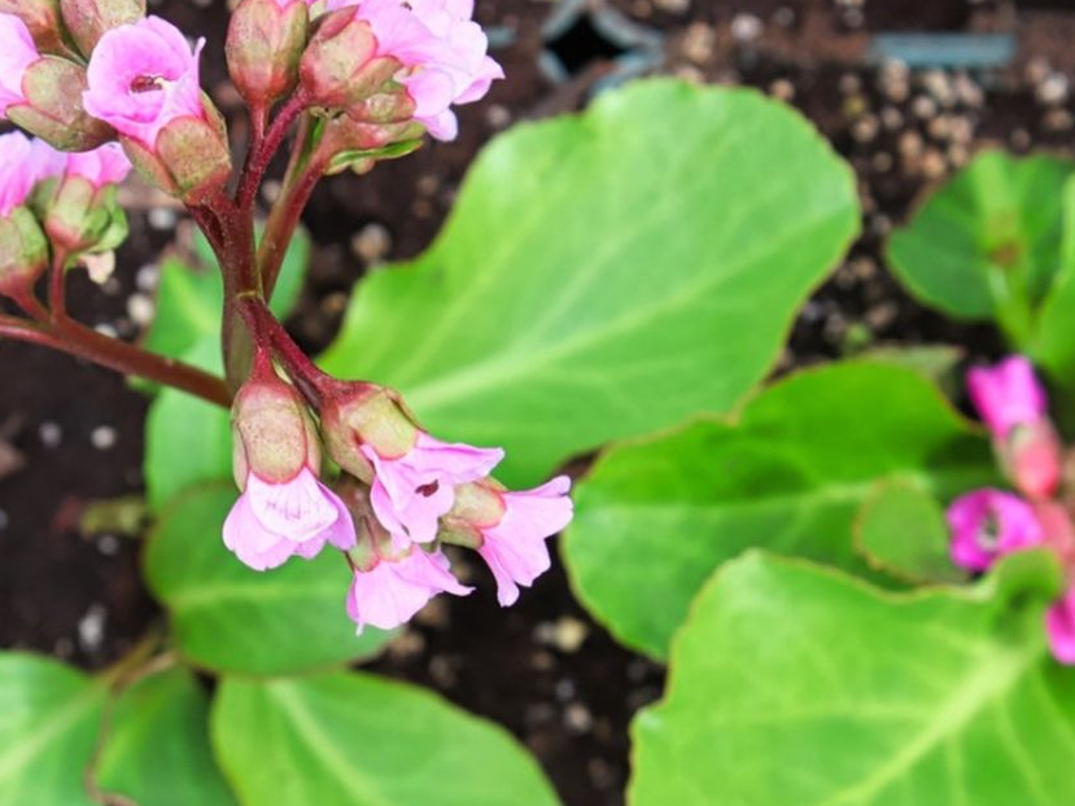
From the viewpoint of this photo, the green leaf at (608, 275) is 39.1 centimeters away.
